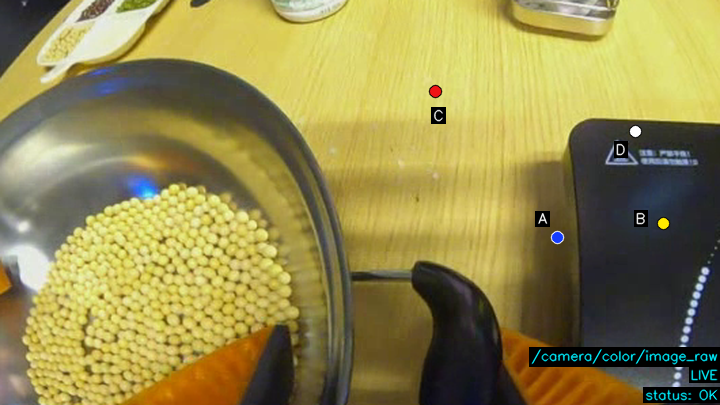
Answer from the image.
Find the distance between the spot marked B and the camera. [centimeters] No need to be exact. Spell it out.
Fourteen centimetres.
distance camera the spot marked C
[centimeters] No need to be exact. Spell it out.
Twenty-six centimetres.
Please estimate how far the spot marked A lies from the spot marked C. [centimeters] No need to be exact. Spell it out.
Thirteen centimetres.
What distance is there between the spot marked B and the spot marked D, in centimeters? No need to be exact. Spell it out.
Five centimetres.
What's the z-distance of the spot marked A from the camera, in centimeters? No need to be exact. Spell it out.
Twenty centimetres.
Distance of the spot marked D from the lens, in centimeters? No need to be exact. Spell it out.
Sixteen centimetres.
